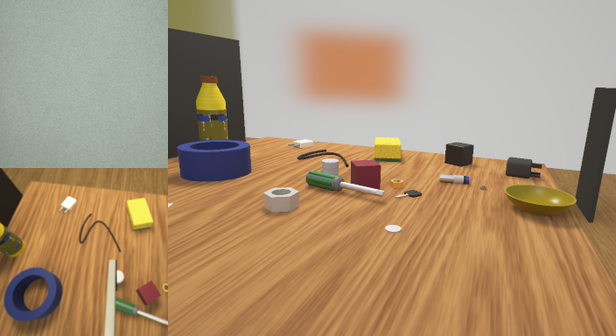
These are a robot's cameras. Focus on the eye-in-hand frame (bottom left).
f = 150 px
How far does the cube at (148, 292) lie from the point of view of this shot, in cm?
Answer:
34.2 cm
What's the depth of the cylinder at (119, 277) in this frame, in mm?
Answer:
377 mm
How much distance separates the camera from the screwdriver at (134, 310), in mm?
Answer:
353 mm
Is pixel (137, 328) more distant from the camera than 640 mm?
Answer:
no
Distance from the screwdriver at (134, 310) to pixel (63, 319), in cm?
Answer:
16.6 cm
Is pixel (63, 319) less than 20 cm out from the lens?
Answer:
no
